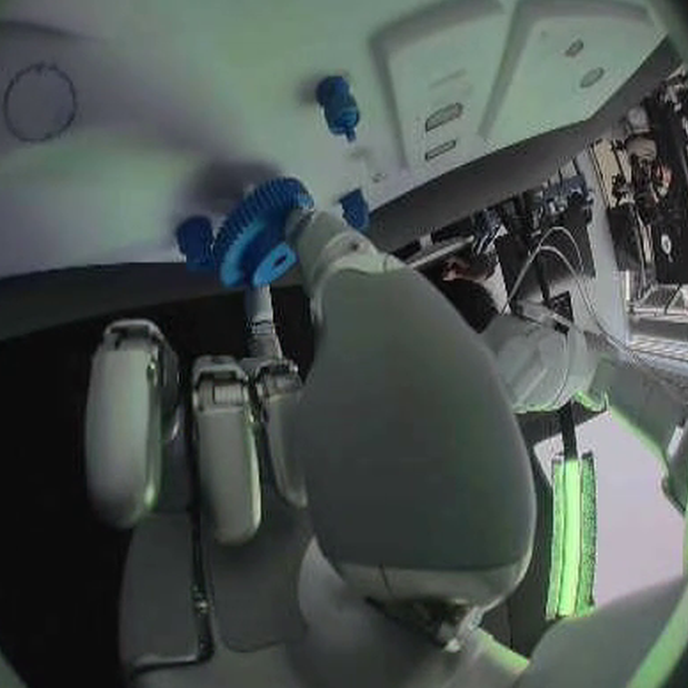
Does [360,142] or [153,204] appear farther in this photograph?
[360,142]

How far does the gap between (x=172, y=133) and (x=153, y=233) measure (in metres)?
0.063

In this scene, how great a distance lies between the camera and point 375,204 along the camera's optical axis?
23.0 centimetres

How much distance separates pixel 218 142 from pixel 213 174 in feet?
0.062

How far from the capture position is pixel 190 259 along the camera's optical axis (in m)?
0.113

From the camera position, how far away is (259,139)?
0.085m

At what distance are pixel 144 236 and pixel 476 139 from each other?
0.769 feet

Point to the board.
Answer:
(116, 66)

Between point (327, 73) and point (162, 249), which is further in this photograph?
point (162, 249)

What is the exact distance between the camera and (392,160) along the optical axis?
0.507ft

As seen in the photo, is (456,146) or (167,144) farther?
(456,146)

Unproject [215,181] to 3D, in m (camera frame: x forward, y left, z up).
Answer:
(0.095, 0.061, 0.063)

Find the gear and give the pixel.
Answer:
[263, 231]

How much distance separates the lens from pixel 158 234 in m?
0.105

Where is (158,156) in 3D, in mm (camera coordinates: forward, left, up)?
(62, 68, 56)

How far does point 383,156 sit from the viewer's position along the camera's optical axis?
14.6 centimetres

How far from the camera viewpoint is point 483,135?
144mm

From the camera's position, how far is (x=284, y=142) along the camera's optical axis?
0.096 metres
